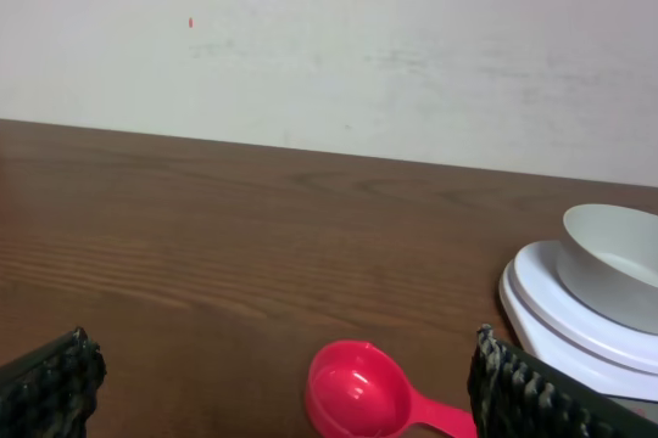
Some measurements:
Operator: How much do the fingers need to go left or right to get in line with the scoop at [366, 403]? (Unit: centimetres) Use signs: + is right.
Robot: 4.9
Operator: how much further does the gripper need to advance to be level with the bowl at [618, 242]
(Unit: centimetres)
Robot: 21.4
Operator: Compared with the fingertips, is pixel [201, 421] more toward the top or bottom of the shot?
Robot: Bottom.
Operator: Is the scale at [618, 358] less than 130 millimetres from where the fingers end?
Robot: No.
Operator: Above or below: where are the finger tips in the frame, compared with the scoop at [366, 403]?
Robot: Above.
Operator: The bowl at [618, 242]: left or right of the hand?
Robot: right
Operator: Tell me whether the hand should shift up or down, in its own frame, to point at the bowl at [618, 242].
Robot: down
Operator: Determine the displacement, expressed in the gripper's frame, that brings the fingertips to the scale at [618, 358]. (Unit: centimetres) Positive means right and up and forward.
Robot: 22.1, -12.7, 12.5
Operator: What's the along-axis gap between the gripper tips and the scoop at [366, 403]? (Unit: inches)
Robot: 4.0
